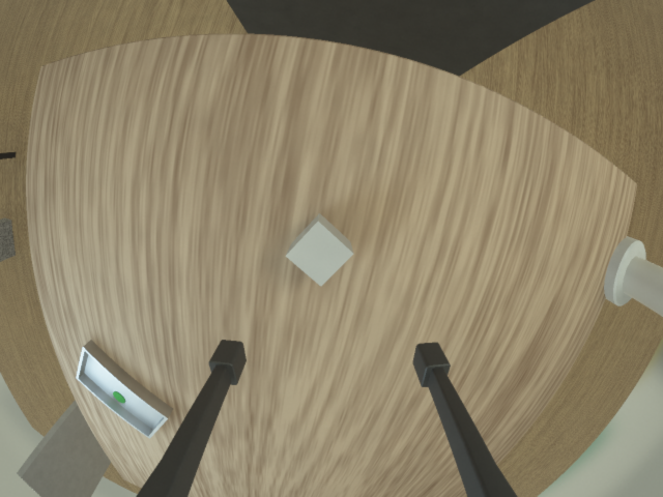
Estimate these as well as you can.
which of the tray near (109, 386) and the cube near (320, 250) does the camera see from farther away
The tray
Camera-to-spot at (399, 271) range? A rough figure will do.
9 inches
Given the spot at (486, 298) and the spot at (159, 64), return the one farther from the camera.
The spot at (486, 298)
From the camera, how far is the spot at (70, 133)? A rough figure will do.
7 inches
